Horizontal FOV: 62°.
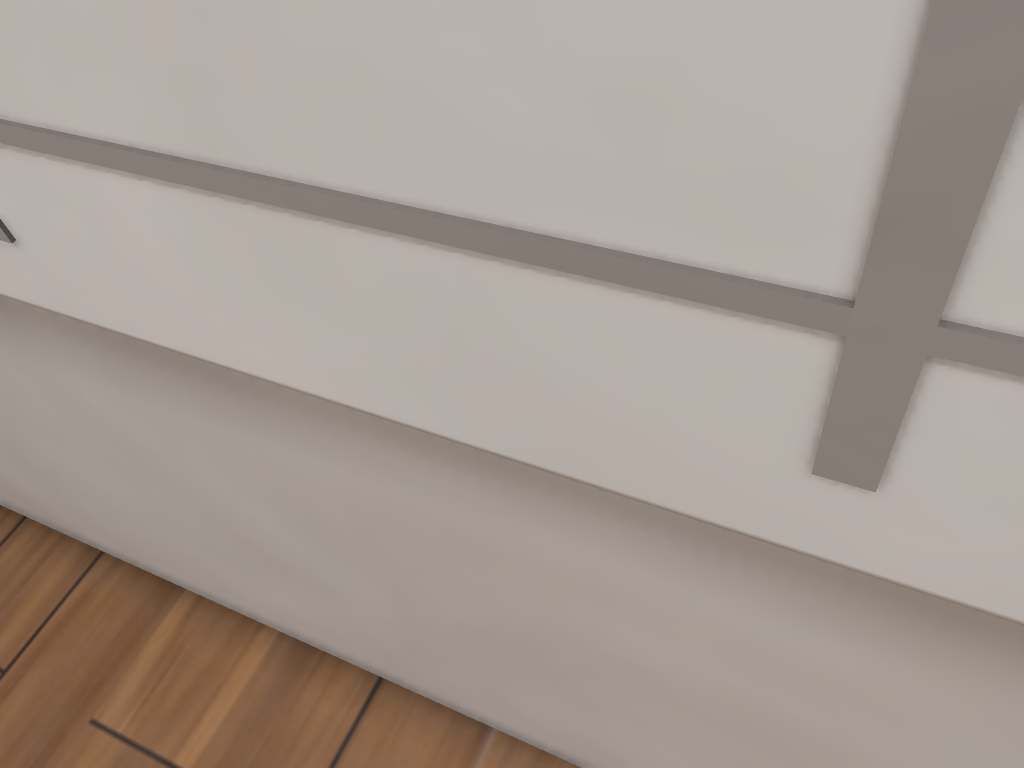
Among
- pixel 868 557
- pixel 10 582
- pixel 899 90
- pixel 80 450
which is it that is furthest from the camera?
pixel 10 582

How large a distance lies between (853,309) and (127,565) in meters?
0.995

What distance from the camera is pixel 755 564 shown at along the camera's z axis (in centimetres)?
37.8

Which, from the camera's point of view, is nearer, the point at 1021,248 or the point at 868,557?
the point at 1021,248

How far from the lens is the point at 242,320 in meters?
0.283

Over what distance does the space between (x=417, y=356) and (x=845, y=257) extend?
13.0cm

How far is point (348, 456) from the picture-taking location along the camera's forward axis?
1.586ft

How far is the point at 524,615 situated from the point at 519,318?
374mm

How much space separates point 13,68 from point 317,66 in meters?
0.107

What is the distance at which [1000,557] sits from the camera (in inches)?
8.08

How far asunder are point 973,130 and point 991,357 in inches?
1.93

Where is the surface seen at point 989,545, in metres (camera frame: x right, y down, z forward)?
(0.114, 0.038, 0.204)

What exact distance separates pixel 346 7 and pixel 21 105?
0.132 meters

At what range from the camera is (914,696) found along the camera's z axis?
405 mm

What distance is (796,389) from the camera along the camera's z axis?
192 millimetres

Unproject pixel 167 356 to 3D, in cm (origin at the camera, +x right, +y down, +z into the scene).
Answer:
(-19.7, -1.6, 48.9)

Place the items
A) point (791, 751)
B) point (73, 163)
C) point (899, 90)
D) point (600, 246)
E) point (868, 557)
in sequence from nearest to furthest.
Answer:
1. point (899, 90)
2. point (600, 246)
3. point (868, 557)
4. point (73, 163)
5. point (791, 751)

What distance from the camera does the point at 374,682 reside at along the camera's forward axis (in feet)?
2.833

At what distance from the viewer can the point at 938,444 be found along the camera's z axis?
186 mm

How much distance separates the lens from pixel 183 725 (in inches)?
33.88

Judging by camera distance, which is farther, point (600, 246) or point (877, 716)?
point (877, 716)

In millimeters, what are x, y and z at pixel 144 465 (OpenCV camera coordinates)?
(-288, 64, 670)

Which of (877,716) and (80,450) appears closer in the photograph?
(877,716)
